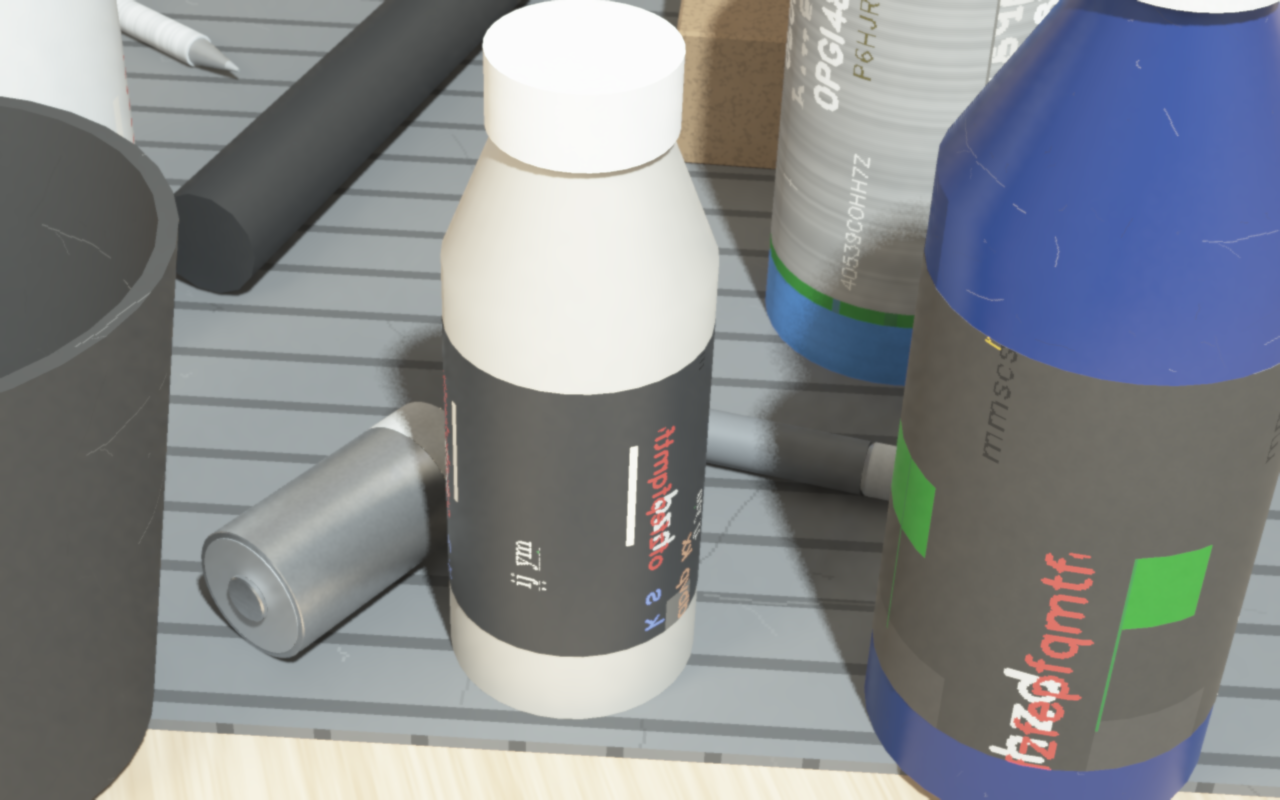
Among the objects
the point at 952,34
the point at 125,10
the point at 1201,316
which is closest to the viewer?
the point at 1201,316

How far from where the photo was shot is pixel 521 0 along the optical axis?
0.587 m

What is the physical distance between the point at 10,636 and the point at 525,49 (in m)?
0.115

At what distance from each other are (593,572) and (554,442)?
1.10 inches

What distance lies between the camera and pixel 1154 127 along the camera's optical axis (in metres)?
0.283

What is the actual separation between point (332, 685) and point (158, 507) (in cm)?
5.6

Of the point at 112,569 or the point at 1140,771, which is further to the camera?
the point at 1140,771

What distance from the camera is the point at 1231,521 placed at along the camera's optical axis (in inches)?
12.46

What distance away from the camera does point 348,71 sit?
49.9cm

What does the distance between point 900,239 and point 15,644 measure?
0.198 m

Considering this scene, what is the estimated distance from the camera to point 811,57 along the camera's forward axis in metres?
0.419

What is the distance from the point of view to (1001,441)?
31.0 centimetres

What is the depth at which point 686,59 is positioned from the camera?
0.502 meters

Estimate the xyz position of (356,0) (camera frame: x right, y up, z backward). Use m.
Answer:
(-0.079, 0.111, -0.584)

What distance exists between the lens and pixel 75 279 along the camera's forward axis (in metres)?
0.348

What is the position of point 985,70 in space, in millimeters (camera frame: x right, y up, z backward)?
(66, 63, -405)

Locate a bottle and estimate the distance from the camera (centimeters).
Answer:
[577, 367], 32.2 centimeters

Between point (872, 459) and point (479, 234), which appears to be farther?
point (872, 459)
